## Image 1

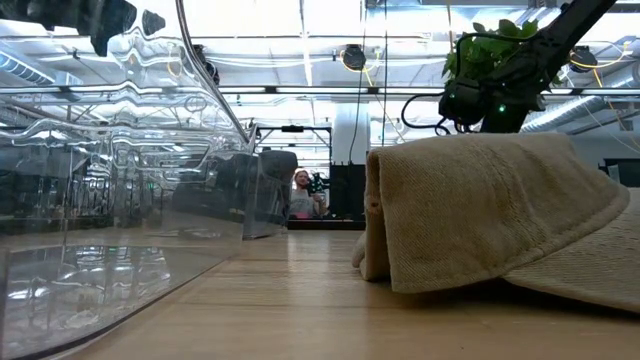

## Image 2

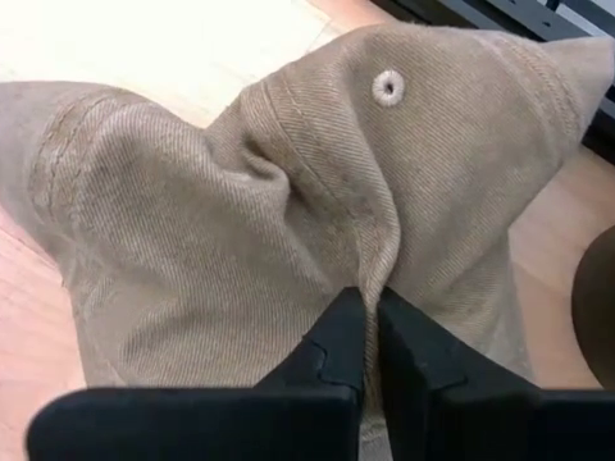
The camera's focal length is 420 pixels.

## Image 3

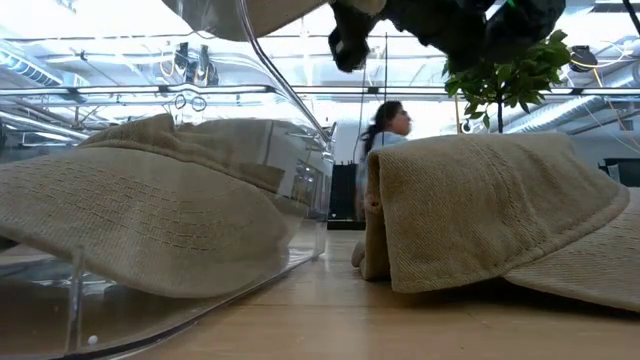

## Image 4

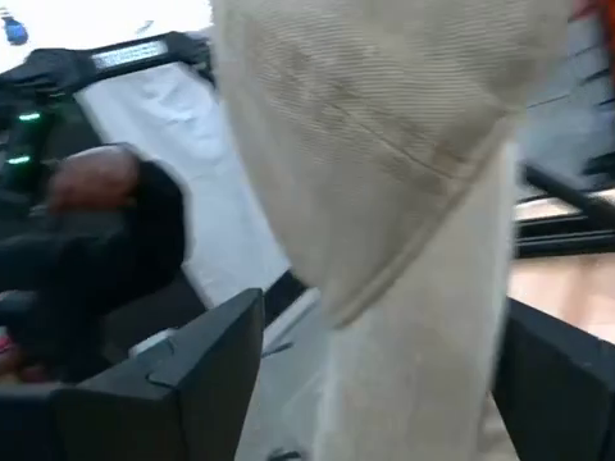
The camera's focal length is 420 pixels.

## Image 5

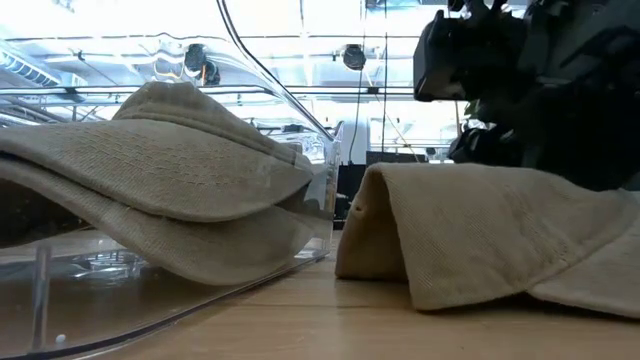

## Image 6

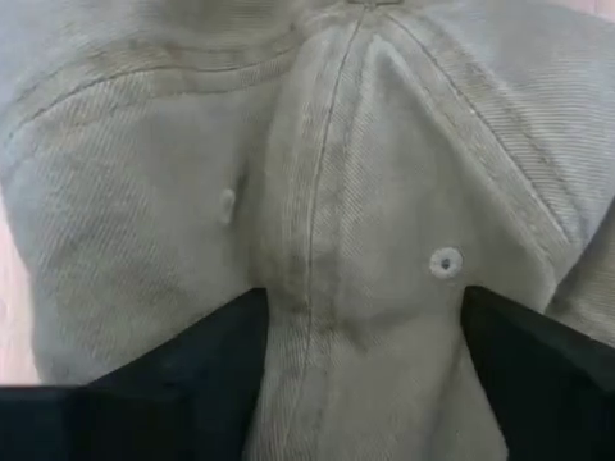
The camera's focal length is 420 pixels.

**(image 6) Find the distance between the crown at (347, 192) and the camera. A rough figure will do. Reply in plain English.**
Its depth is about 10 cm.

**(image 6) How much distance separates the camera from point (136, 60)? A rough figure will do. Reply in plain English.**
Estimated at 10 cm.

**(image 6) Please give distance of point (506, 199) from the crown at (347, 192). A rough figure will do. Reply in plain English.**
That's roughly 4 cm.

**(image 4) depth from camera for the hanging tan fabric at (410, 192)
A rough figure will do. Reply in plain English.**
Roughly 8 cm.

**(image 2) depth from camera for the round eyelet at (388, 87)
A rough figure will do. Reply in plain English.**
Its depth is about 11 cm.

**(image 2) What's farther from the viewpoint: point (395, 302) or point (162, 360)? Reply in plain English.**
The farther one is point (162, 360).

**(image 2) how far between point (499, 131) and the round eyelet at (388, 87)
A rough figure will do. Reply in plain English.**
About 3 cm.

